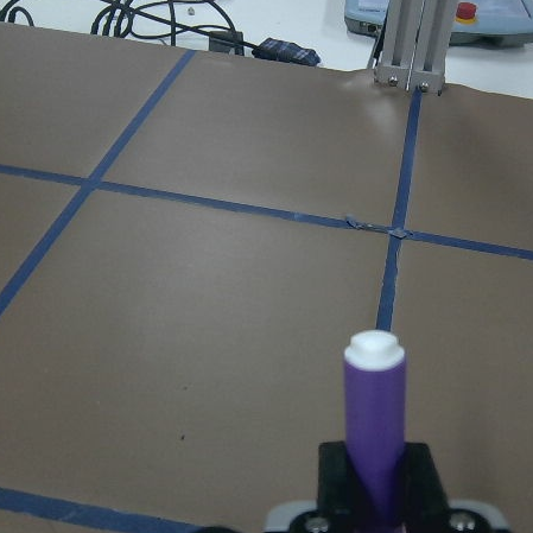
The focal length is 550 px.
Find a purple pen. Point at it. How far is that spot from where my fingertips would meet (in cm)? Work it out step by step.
Where the fingertips would meet: pixel (373, 477), depth: about 16.0 cm
Purple pen: pixel (373, 357), depth: about 13.5 cm
Forward = object depth - fingertip depth = 13.5 - 16.0 = -2.5 cm
Right of the fingertips: about -0.2 cm
Down from the fingertips: about -3.8 cm
Straight-line distance = sqrt(forward^2 + right^2 + down^2) = sqrt((-2.5)^2 + (-0.2)^2 + (-3.8)^2) = 4.6 cm
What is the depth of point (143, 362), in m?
0.334
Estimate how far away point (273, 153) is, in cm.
48.3
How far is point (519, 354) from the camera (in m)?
0.357
